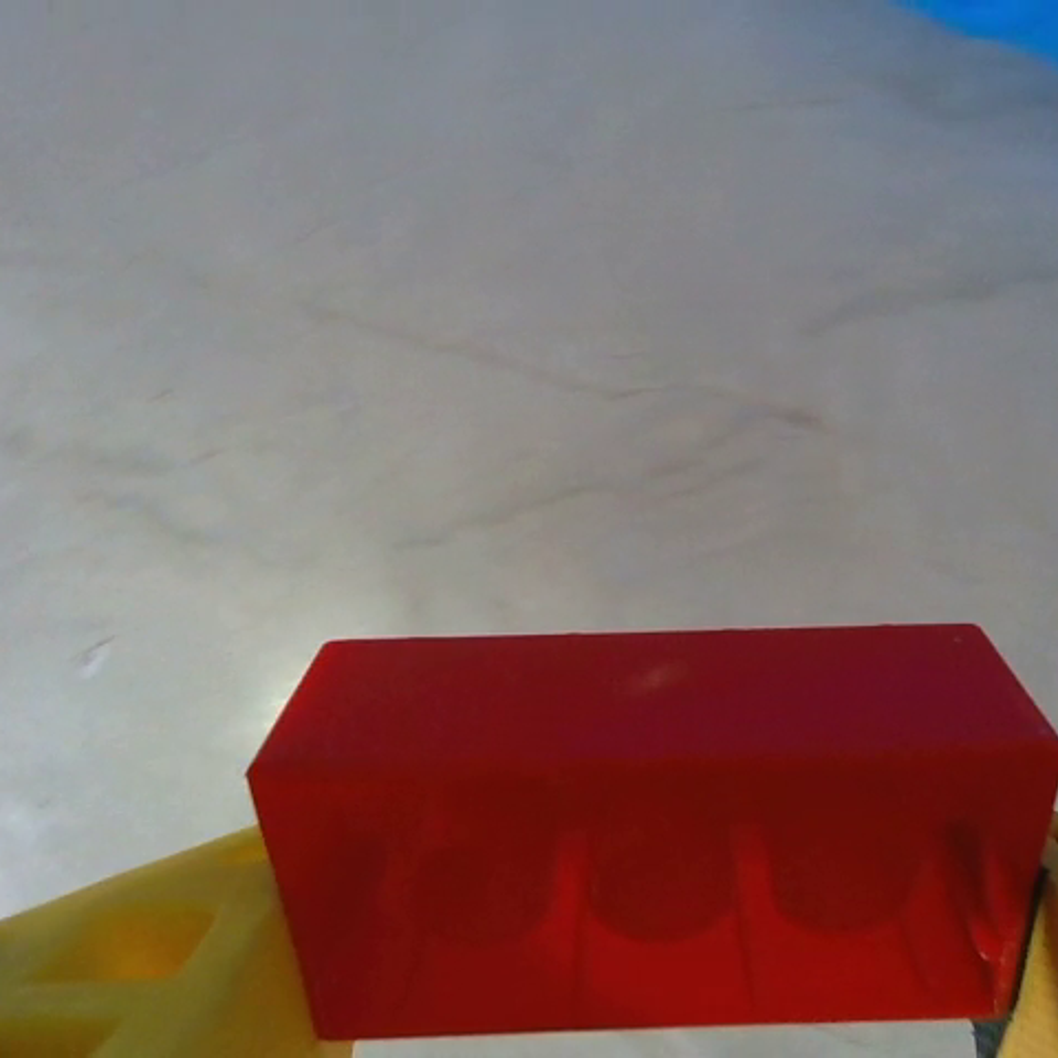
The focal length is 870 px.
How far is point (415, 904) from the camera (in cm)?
7.3
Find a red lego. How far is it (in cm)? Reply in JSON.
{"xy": [774, 825], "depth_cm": 7.2}
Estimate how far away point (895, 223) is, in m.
0.161
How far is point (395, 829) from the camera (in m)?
0.070
